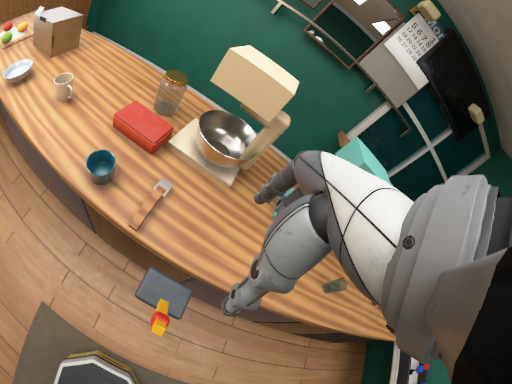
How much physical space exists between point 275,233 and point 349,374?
2874mm

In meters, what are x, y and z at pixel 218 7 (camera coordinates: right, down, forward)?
(-0.413, -2.034, 1.499)

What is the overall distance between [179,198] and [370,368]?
10.075ft

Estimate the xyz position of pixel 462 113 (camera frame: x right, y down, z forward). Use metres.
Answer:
(2.401, -0.913, 1.278)

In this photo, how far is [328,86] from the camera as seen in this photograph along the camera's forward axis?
1.888 m

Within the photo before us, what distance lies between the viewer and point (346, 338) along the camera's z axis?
51.22 inches

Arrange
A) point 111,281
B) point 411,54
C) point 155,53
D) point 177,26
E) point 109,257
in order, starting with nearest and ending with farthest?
1. point 111,281
2. point 109,257
3. point 411,54
4. point 177,26
5. point 155,53

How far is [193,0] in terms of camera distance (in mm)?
1451

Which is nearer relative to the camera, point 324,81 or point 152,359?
point 152,359

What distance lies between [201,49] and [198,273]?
2.432m

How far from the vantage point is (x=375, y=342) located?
182.6cm

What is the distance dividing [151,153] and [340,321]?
3.568 ft

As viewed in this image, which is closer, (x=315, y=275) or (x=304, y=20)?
(x=315, y=275)

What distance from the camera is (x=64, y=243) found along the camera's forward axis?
87.9 cm

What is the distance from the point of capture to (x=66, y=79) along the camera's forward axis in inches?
18.24

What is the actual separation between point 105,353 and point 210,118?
1.518 m

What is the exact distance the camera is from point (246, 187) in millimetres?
841

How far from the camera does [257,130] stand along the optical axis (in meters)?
2.538

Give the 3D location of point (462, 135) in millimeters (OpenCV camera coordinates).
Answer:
(2552, -698, 1431)

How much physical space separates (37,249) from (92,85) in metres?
1.149

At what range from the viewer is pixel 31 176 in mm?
840

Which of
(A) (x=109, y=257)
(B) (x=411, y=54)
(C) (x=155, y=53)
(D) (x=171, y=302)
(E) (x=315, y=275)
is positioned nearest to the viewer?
(D) (x=171, y=302)

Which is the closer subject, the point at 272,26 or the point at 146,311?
the point at 146,311
